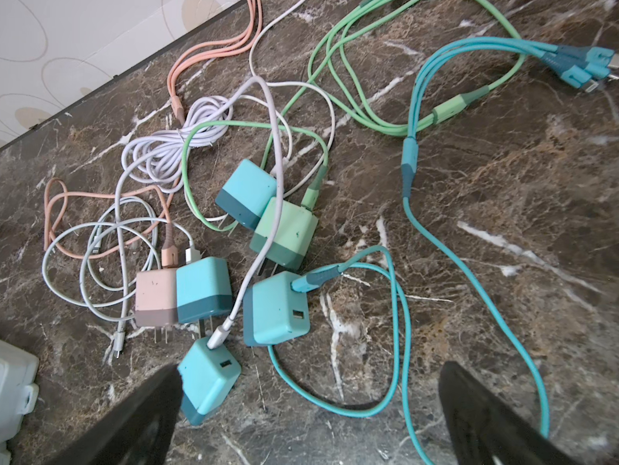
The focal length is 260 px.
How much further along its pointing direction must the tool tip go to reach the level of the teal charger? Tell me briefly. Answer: Looks like 6.7 cm.
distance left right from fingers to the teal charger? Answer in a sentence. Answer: That's 7.3 cm to the left.
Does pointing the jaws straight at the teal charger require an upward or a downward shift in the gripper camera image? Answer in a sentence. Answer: It's down.
